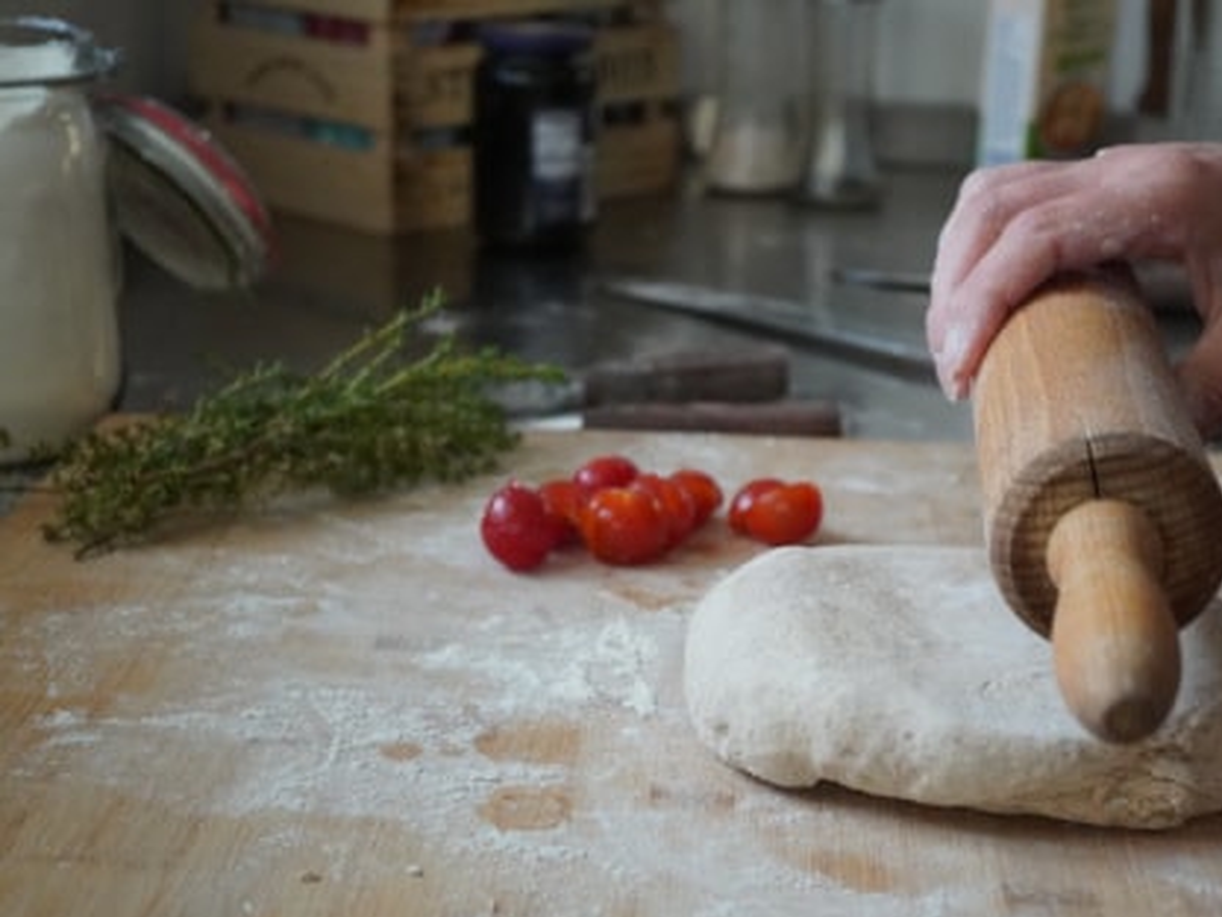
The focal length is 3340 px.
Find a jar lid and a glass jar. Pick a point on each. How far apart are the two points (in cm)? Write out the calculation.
Jar lid: at (183, 195), depth ≈ 141.0 cm
Glass jar: at (536, 133), depth ≈ 176.0 cm
Offset in the image plane ≈ 14.9 cm
Depth offset = 176.0 − 141.0 = 35.0 cm
Total distance = √(offset in the image plane² + depth offset²) = √(14.9² + 35.0²) = 38.0 cm
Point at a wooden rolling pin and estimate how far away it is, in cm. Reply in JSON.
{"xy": [1097, 498], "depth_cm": 104.5}
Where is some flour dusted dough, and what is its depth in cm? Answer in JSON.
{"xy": [962, 695], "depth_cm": 109.9}
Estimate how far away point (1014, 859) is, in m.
1.078
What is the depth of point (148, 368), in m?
1.597
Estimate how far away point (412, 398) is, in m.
1.357
